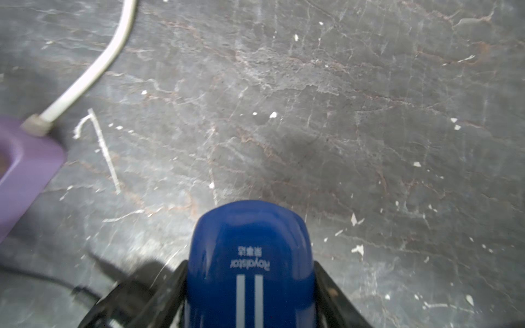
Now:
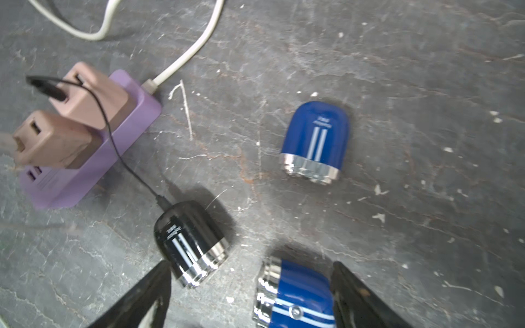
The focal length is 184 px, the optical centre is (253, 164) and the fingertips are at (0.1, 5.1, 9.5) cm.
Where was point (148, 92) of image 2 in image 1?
[34, 136]
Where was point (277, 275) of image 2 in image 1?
out of view
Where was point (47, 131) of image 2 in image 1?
out of view
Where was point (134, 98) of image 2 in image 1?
[4, 153]
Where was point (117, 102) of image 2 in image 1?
out of view
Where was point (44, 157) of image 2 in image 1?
out of view
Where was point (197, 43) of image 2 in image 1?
[103, 56]
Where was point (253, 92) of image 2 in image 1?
[197, 118]
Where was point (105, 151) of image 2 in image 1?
out of view
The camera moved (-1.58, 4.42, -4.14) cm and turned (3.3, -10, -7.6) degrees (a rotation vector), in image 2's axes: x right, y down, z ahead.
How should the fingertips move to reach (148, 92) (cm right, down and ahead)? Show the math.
Match in image 1: (34, 136)
Lens distortion: small
Without the rotation = (34, 136) rotated by (-3.3, 10, 7.6) degrees = (104, 128)
Shift in x = 104 − 148 = -44 px
Pixels from centre = 104 − 253 = -149 px
Depth = (focal length × move right − pixels from centre × move ahead) / shift = (184 × (-1.58) − (-149) × (-4.14)) / (-44) = (-290.72 − 616.86) / (-44) = -907.58 / (-44) = 20.6 cm
Right of the camera ≈ -11.7 cm
Down from the camera ≈ -7.5 cm
Offset = (right, down, depth) − fingertips = (-11.7, -7.5, 20.6) − (0.1, 5.1, 9.5) = (-11.8, -12.6, 11.1) cm
Between the fingers? no
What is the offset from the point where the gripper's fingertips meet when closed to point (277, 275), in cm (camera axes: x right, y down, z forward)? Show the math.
Match in image 1: out of view, so can't triangulate
Depth by eye ≈ 15.7 cm
Right of the camera ≈ 2.1 cm
Down from the camera ≈ 8.9 cm
Offset = (right, down, depth) − fingertips = (2.1, 8.9, 15.7) − (0.1, 5.1, 9.5) = (2.0, 3.8, 6.2) cm
Between the fingers? no
